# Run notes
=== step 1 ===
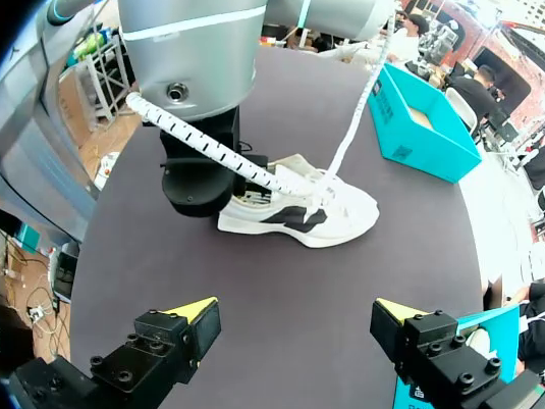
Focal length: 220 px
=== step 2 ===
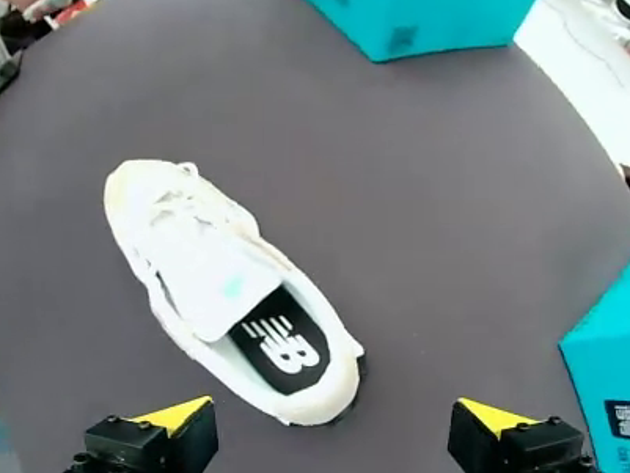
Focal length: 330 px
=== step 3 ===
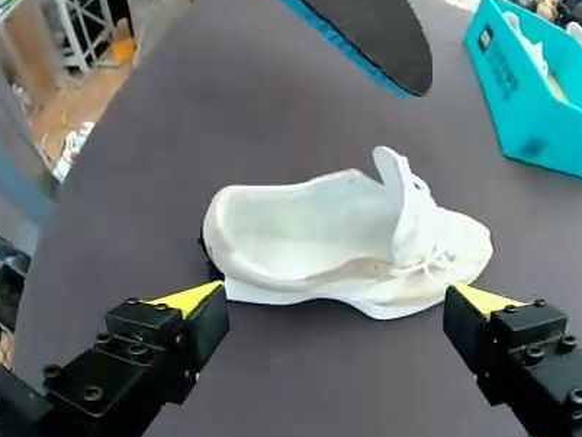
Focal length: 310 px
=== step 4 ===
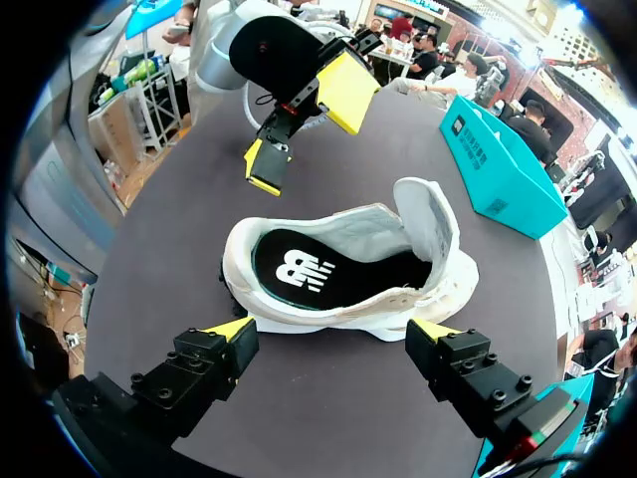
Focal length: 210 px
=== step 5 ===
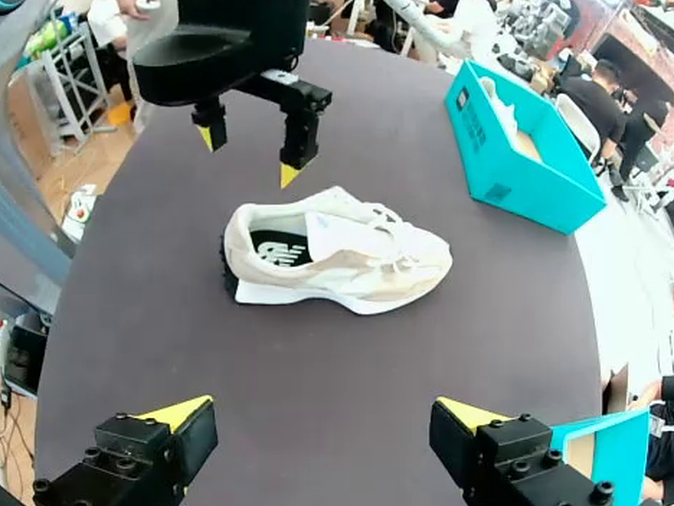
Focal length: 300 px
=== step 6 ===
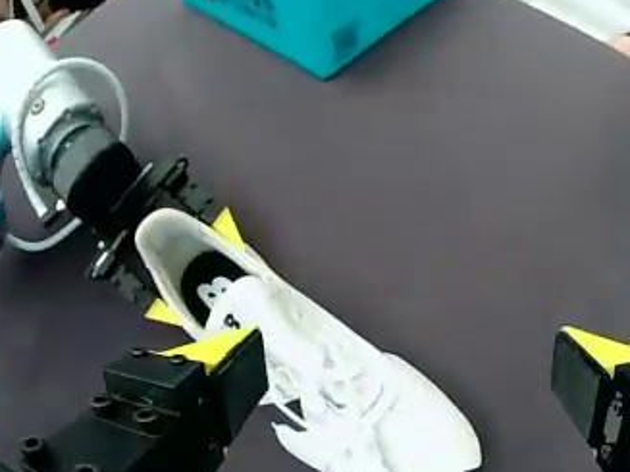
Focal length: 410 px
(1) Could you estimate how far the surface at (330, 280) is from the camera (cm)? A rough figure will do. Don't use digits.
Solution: Thirty-six centimetres
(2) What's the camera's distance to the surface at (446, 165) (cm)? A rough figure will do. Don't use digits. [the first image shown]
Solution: Forty-five centimetres
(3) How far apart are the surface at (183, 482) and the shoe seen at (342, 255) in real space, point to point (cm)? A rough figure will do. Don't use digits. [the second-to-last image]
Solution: Twenty-four centimetres
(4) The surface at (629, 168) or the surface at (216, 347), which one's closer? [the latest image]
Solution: The surface at (216, 347)
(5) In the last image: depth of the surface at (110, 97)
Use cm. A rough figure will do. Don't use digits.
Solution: Fifty-two centimetres
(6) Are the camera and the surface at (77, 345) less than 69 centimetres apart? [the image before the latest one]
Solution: Yes
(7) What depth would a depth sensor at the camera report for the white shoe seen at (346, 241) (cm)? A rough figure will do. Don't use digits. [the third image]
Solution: Twenty-six centimetres
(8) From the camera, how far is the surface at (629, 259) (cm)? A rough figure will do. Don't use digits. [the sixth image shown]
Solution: Thirty-one centimetres
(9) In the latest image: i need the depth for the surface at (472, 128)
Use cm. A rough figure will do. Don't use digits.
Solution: Forty centimetres
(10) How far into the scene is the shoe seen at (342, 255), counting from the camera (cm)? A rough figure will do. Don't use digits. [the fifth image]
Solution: Twenty-nine centimetres
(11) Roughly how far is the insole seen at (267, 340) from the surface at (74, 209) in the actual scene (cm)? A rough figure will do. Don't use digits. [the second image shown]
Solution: Twenty-nine centimetres
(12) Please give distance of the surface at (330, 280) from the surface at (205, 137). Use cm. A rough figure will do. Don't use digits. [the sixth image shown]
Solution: Twenty-three centimetres
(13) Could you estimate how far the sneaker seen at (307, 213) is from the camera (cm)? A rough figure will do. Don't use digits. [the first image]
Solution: Thirty-one centimetres
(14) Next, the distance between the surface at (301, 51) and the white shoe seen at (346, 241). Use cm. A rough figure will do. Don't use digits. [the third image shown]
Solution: Thirty-eight centimetres
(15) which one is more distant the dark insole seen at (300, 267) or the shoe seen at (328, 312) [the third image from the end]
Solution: The dark insole
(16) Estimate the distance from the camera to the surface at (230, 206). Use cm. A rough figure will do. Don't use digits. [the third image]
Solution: Twenty-two centimetres
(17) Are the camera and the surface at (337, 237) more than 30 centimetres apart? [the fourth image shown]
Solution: No
